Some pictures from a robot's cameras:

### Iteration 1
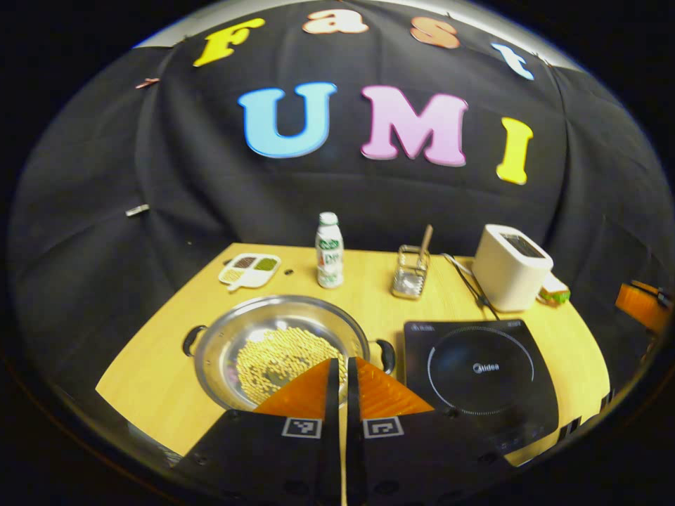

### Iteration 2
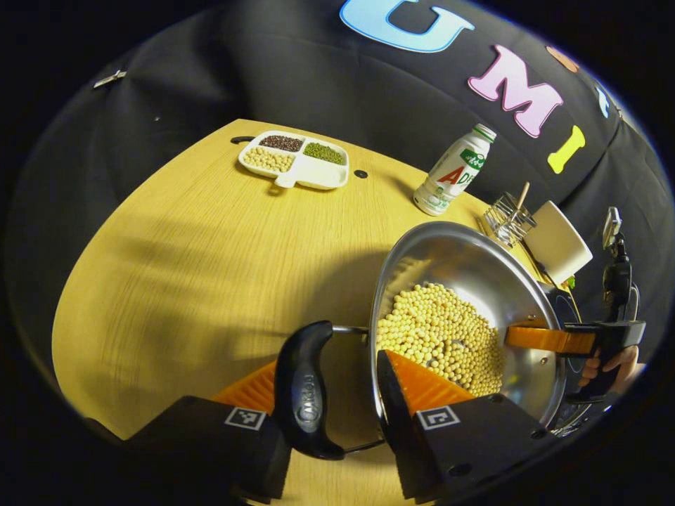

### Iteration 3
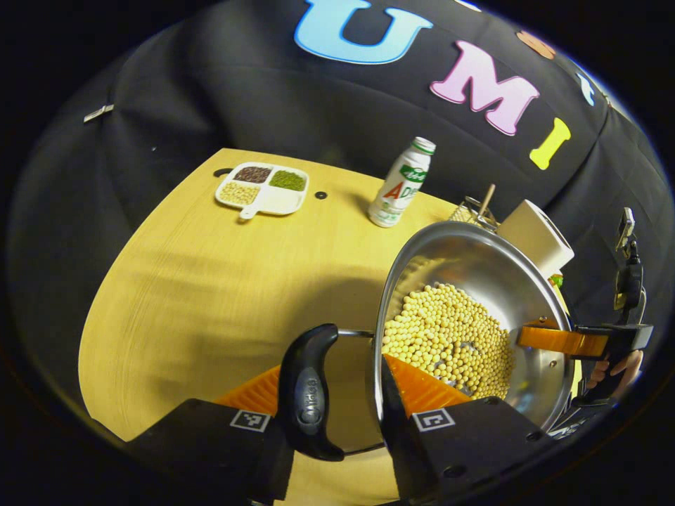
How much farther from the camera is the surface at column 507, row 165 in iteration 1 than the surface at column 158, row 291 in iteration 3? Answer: 392 mm.
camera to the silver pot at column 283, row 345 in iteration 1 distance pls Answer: Approximately 356 mm.
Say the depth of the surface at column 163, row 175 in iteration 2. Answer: Approximately 199 mm.
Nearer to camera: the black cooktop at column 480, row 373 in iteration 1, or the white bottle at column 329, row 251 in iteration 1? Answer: The black cooktop.
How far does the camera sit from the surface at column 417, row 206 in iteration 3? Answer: Approximately 533 mm.
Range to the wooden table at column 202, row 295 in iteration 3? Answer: Approximately 229 mm.
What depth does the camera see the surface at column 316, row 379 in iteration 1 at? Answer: Approximately 110 mm.
